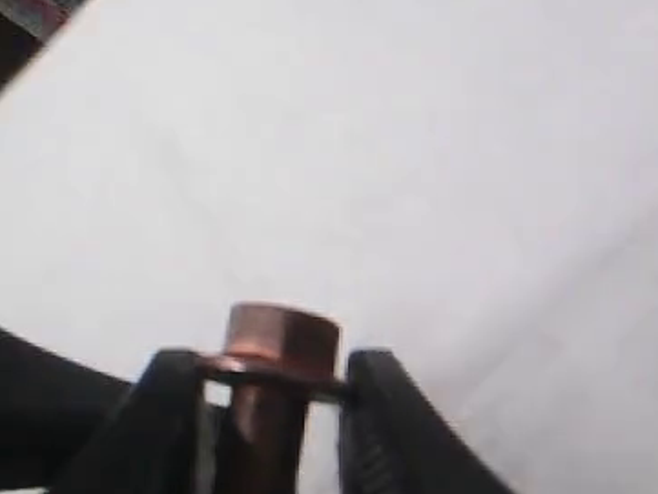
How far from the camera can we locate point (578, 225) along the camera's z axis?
0.323 meters

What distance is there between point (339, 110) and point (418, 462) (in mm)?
332

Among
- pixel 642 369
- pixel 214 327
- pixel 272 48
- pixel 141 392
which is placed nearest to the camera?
pixel 141 392

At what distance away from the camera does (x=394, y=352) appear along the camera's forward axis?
0.345m

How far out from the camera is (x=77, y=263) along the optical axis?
18.79 inches

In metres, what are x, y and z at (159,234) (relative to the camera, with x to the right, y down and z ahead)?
(-0.086, -0.006, 0.449)

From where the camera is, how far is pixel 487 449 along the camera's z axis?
0.310 metres

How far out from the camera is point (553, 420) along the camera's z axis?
0.302 m

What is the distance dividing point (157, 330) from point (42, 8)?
1.675 m

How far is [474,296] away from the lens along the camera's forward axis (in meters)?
0.335

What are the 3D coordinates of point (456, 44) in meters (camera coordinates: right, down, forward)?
(0.056, -0.088, 0.388)

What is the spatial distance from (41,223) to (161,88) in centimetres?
10.6

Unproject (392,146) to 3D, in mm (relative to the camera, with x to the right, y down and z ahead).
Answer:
(28, -43, 386)

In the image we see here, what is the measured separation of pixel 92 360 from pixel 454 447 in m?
0.369

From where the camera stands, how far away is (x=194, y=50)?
49.7cm

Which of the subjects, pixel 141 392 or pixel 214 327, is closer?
pixel 141 392

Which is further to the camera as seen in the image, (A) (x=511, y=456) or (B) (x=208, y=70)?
(B) (x=208, y=70)

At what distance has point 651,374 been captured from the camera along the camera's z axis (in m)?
0.290

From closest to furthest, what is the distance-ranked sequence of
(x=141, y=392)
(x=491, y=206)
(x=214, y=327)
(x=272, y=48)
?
1. (x=141, y=392)
2. (x=491, y=206)
3. (x=214, y=327)
4. (x=272, y=48)

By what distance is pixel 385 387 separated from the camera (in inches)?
4.19

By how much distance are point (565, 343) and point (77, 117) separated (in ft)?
1.131

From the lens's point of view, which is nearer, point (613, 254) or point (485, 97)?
point (613, 254)

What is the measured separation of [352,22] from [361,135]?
0.068 m
